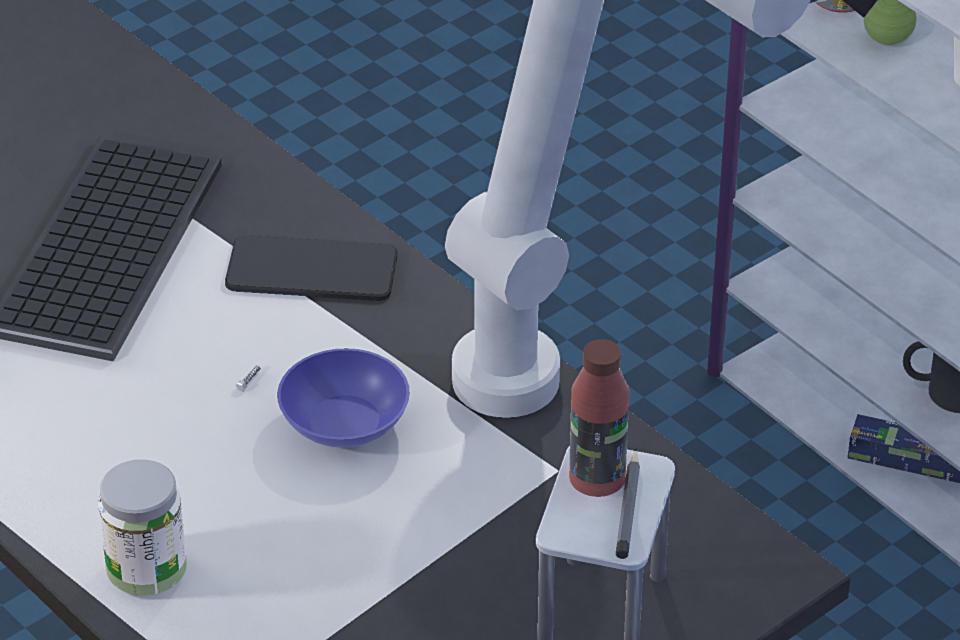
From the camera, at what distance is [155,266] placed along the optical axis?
287.6cm

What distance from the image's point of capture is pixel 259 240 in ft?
9.56

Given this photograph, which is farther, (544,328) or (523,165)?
(544,328)

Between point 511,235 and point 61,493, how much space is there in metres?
0.46

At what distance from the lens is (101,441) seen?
2.72 metres

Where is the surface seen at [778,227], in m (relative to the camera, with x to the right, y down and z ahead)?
(0.376, -0.117, 3.778)

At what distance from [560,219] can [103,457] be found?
1.65 metres

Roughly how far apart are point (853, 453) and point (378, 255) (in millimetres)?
1175

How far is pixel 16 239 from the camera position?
2928 mm

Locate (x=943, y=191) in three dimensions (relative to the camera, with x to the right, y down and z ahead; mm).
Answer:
(556, -154, 3594)

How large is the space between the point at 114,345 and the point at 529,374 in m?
0.39

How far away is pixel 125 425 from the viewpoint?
8.965 ft

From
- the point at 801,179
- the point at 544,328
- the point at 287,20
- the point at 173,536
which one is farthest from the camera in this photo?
the point at 287,20

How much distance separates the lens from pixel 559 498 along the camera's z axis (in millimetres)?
2477

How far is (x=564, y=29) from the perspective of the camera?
2.52 meters

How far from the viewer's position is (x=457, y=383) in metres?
2.75

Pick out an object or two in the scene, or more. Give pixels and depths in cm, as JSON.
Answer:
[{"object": "phone", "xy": [311, 268], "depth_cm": 288.2}, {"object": "jar", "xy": [142, 527], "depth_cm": 251.5}]

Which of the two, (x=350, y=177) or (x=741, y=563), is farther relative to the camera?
(x=350, y=177)
